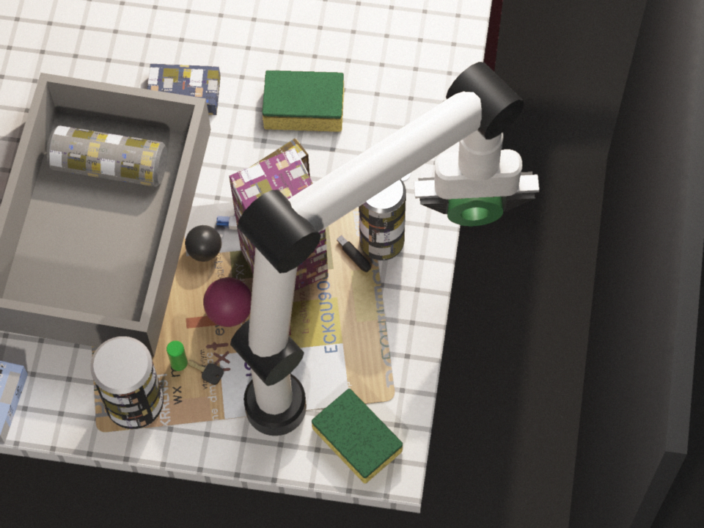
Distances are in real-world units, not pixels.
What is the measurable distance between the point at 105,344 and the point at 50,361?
0.494ft

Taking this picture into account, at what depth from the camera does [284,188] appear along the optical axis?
1911mm

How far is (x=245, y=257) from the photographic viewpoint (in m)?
2.08

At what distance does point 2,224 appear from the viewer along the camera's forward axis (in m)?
2.02

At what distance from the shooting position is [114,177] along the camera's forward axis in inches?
82.63

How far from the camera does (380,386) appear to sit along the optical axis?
2.02m

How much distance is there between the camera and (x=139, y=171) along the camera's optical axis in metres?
2.08

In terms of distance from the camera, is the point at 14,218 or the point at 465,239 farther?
the point at 465,239

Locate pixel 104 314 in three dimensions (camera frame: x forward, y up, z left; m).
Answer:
(2.056, -0.058, 0.285)

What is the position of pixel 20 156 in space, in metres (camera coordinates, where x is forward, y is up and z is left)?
(2.060, 0.124, 0.383)

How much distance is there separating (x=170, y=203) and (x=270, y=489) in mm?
343

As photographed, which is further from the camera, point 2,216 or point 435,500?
point 435,500

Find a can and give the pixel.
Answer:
[127, 382]

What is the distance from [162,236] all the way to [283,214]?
43.0 centimetres

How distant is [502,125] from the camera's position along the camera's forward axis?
5.745 feet

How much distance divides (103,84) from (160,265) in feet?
0.81

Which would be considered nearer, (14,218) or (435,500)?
(14,218)

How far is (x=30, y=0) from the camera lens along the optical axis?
7.344ft
